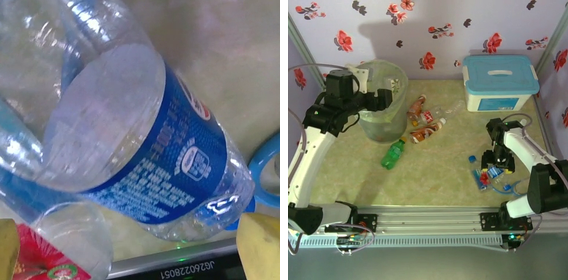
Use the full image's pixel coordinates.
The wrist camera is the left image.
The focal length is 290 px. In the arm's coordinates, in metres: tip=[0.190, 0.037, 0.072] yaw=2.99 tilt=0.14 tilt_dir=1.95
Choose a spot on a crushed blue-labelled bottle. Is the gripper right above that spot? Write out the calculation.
Crushed blue-labelled bottle: pixel (142, 154)
Going straight down, the gripper lands at: (126, 217)
Error right in the picture ≈ 0.005 m
Error up in the picture ≈ 0.029 m
Picture right, in the arm's axes = (cos(yaw), sin(yaw)) = (cos(2.99), sin(2.99)) = (-0.989, 0.151)
Picture up, in the arm's axes = (-sin(yaw), cos(yaw)) = (-0.151, -0.989)
Move = error right × picture right + error up × picture up = 0.005 × (-0.989, 0.151) + 0.029 × (-0.151, -0.989) = (-0.009, -0.028) m
New position = tip + move = (0.190, 0.037) + (-0.009, -0.028) = (0.181, 0.009) m
Length of the move = √((-0.009)² + (-0.028)²) = 0.029 m
Lined up (within 0.02 m)? 0.029 ≥ 0.02, so no
